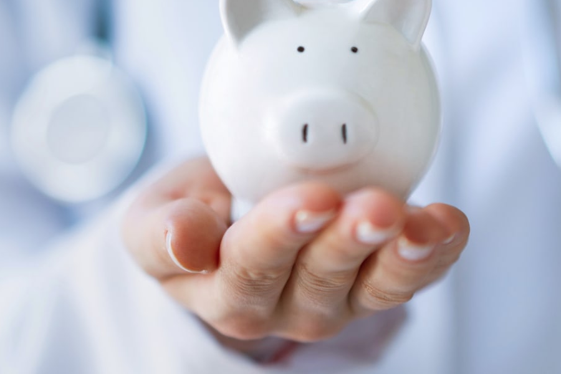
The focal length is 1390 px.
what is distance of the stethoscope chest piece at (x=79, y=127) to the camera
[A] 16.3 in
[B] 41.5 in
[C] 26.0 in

A

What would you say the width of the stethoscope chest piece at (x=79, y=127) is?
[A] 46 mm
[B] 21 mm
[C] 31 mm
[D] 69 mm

A

